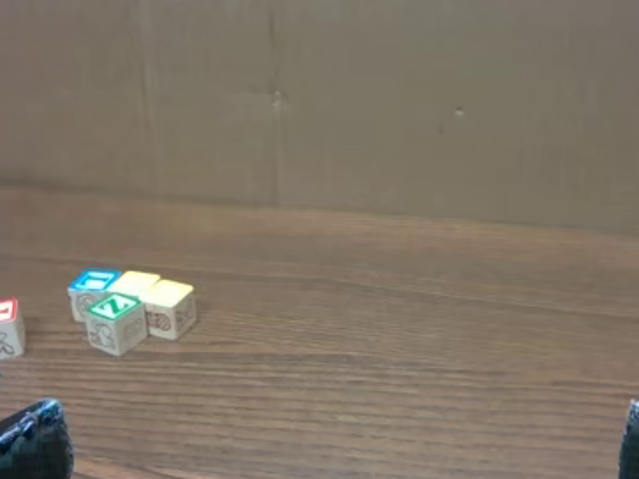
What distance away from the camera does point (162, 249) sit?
0.563 m

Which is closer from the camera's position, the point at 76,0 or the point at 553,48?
the point at 553,48

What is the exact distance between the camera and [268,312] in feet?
1.520

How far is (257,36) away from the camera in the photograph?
580mm

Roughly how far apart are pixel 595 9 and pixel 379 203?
282mm

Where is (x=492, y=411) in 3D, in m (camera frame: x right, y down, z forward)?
(0.110, 0.109, 0.360)

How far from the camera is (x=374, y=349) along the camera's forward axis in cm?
41.9

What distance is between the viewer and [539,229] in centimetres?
59.4

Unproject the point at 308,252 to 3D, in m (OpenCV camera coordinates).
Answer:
(-0.009, 0.012, 0.553)

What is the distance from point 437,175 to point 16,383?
16.66 inches

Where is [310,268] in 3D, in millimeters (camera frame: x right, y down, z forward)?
(-7, 26, 525)

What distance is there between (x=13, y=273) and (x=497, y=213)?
1.560ft

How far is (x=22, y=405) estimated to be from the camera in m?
0.370

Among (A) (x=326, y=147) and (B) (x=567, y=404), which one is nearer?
(B) (x=567, y=404)

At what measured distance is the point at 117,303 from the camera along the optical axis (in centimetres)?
42.0

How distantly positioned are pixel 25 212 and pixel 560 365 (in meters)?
0.568

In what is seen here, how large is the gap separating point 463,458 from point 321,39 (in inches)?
16.27

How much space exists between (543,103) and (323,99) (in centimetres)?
22.1

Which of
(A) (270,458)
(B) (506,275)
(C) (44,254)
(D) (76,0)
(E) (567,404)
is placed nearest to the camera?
(A) (270,458)

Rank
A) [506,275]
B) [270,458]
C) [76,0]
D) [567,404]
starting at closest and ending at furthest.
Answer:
[270,458], [567,404], [506,275], [76,0]

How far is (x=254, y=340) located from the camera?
0.430 metres

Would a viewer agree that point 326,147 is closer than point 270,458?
No

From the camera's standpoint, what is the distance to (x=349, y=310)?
464 mm
